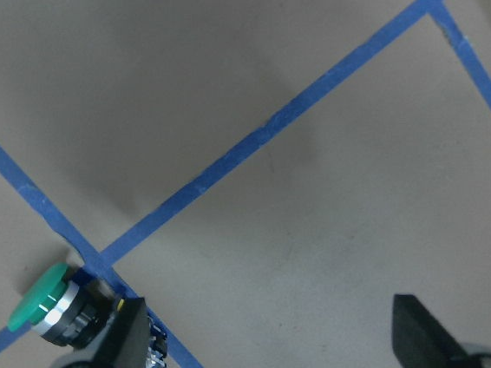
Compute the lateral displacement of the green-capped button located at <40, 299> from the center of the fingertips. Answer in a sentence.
To be in line with the green-capped button located at <40, 299>, the fingertips should slide 106 mm to the left.
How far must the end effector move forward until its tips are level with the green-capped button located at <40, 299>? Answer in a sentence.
The fingertips would draw even with the green-capped button located at <40, 299> after a forward move of 30 mm.
